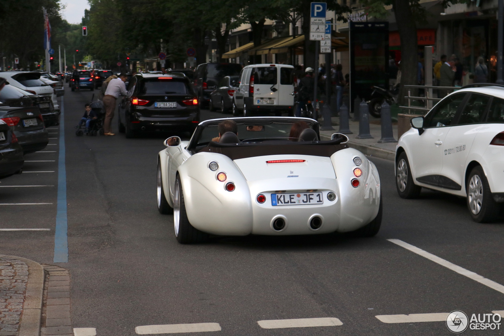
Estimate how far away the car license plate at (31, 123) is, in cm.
1370.3
